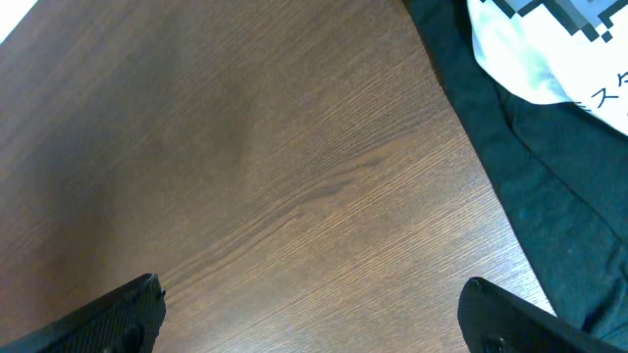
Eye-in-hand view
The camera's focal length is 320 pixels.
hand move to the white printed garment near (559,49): 18.9 cm right, then 5.9 cm up, then 19.0 cm forward.
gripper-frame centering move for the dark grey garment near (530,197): 19.0 cm right, then 6.1 cm down.
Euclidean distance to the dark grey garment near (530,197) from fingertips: 26.3 cm.
